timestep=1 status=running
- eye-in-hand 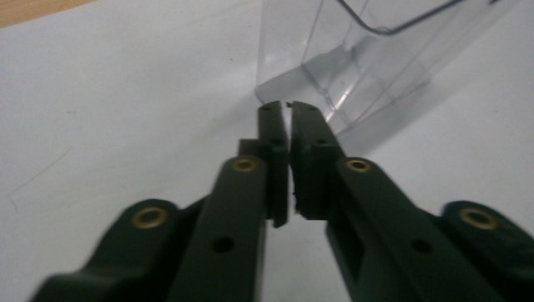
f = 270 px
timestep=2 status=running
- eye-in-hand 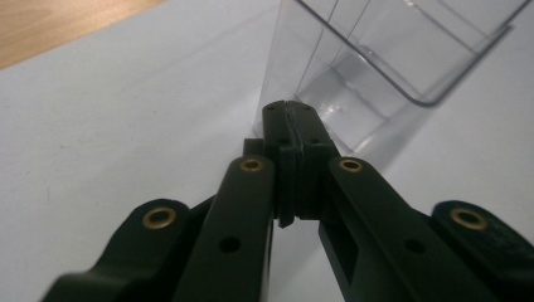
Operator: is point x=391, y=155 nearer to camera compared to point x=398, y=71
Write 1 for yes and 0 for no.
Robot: 1
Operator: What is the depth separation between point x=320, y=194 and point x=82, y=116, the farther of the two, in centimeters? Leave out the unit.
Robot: 7.7
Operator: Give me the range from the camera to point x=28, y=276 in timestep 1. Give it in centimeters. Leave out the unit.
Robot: 13.1
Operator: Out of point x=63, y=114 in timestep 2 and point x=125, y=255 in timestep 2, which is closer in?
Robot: point x=125, y=255 in timestep 2
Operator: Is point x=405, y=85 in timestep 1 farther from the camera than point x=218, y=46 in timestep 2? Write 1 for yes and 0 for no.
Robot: 0
